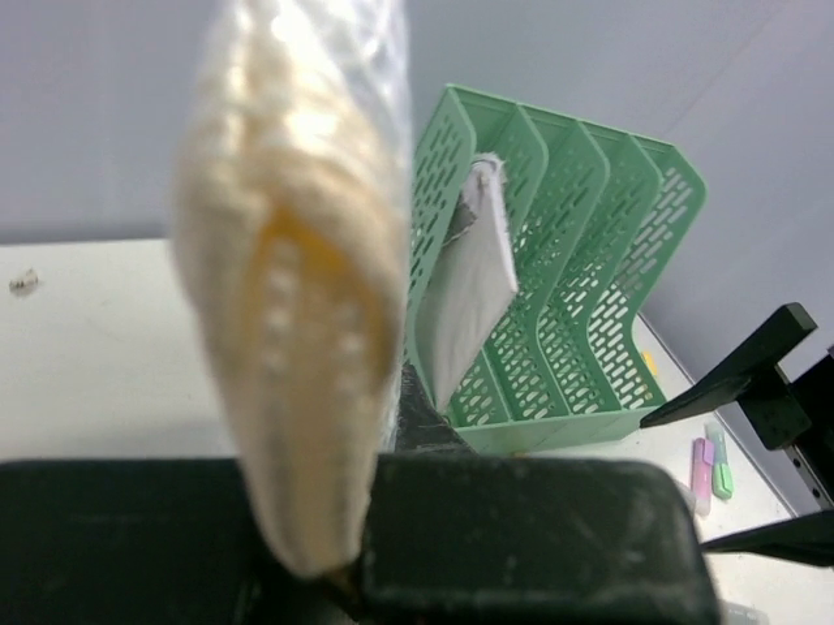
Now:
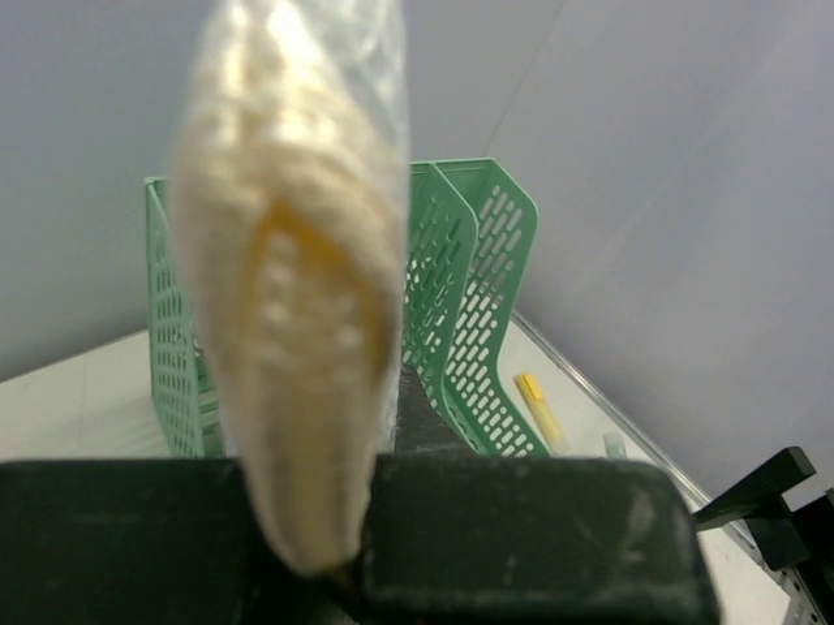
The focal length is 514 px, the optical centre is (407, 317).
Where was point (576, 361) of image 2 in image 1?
[686, 362]
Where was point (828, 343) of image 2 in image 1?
out of view
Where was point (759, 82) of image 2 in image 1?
out of view
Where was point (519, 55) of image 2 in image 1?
[699, 77]
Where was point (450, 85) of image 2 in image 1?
[636, 89]
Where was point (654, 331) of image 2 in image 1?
hidden
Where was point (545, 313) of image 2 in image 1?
[665, 313]
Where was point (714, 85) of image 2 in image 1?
out of view
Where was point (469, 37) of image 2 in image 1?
[666, 50]
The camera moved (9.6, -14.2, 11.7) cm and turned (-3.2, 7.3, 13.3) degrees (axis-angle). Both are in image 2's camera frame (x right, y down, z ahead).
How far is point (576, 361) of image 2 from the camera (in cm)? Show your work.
In image 1: (686, 362)
Lens distortion: small
Without the rotation = (686, 362) rotated by (3.2, -7.3, -13.3) degrees = (606, 277)
Parallax in y = 277 - 361 = -84 px
Pixels from centre = 277 - 317 = -40 px
Depth = (focal length * move down - pixels from centre * move ahead) / parallax = (514 * (-14.2) - (-40) * 11.7) / (-84) = (-7298.8 - (-468)) / (-84) = -6830.8 / (-84) = 81.3 cm
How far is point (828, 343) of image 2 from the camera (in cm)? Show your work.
In image 1: out of view, so can't triangulate
Depth ~ 57.5 cm
